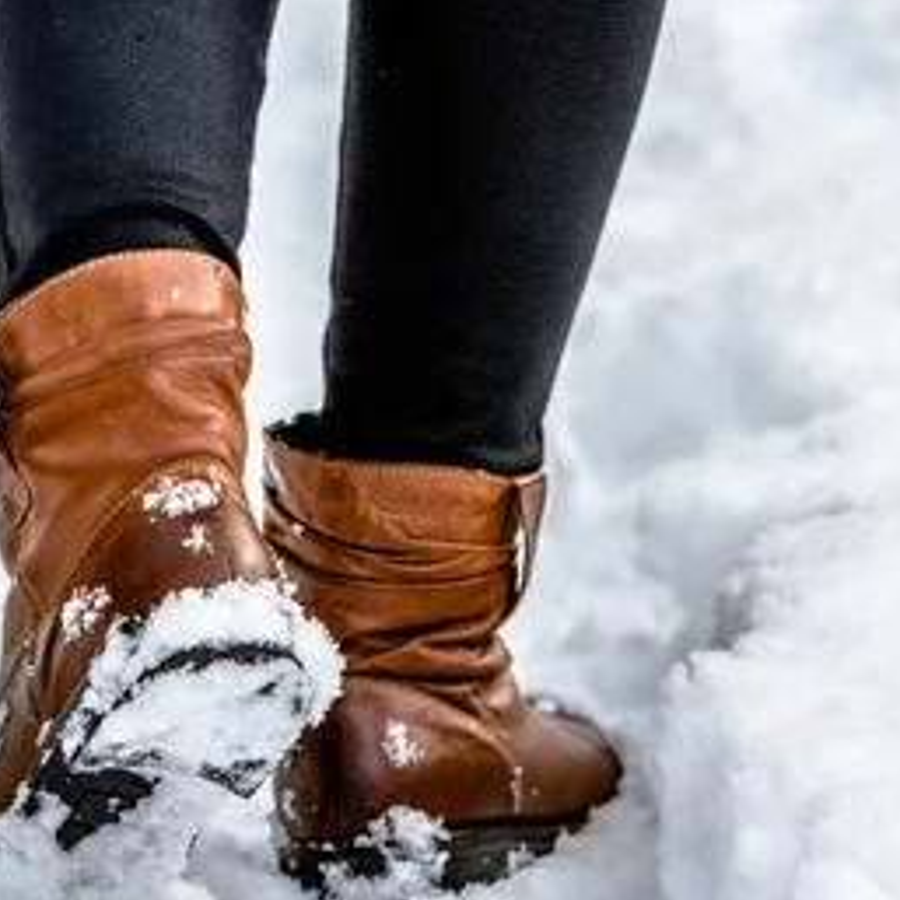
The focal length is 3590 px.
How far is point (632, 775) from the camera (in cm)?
183.2
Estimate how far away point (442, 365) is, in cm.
160.9
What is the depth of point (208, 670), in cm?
145.0
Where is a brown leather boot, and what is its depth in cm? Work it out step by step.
Position in the image: (113, 600)
Edge pixels: (85, 894), (162, 250)
Size in pixels = sqrt((162 - 85)**2 + (894 - 250)**2) = 649 px
Physical size ~ 27.0 cm
Depth = focal length * physical size / size in pixels = 3590 * 27.0 / 649 = 149.4 cm
